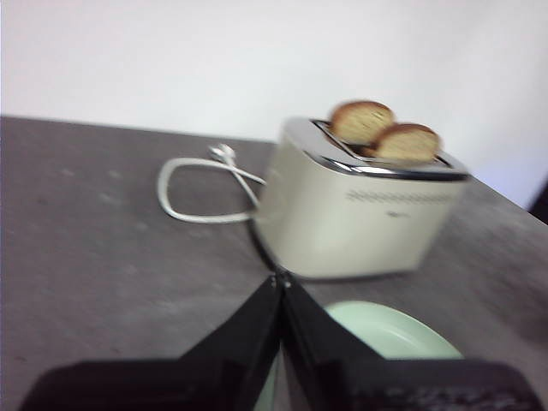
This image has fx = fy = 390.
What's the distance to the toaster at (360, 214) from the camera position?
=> 0.450 metres.
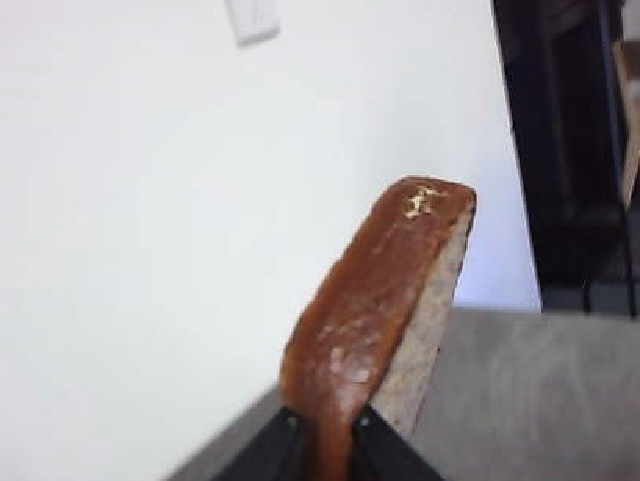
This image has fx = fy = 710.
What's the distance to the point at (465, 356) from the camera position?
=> 0.976 metres.
